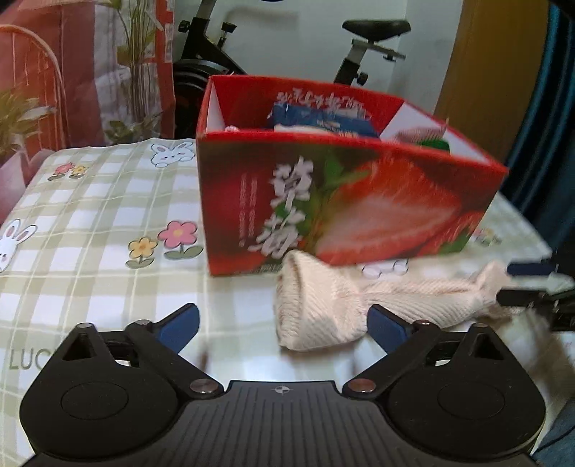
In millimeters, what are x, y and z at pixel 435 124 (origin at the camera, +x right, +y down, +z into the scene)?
(214, -168, 306)

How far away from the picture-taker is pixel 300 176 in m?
0.174

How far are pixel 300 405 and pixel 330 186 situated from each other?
0.508 ft

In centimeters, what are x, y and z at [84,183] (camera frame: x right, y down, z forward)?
(-28.9, -8.7, 30.5)

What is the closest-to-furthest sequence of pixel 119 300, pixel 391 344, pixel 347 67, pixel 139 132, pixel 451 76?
pixel 391 344
pixel 119 300
pixel 451 76
pixel 139 132
pixel 347 67

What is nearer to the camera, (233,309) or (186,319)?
(186,319)

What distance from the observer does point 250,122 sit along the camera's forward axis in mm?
351

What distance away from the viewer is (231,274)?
23.4cm

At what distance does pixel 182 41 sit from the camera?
767mm

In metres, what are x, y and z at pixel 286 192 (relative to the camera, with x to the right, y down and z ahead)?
(0.002, -0.035, 0.181)

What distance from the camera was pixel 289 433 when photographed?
0.045 meters

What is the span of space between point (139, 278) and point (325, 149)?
189mm

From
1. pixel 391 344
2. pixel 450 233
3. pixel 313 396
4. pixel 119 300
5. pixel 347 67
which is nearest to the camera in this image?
pixel 313 396

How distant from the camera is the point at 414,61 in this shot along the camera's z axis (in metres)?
0.790

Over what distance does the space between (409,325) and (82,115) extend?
2.251 feet

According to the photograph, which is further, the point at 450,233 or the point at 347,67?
the point at 347,67

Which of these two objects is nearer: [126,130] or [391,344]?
[391,344]

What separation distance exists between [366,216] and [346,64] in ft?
2.859

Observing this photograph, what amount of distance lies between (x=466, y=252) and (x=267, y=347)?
0.288 meters

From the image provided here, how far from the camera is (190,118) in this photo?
3.148ft

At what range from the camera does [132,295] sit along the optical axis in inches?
7.98

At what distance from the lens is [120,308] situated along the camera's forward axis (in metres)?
0.192

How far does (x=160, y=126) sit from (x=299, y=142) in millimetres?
840
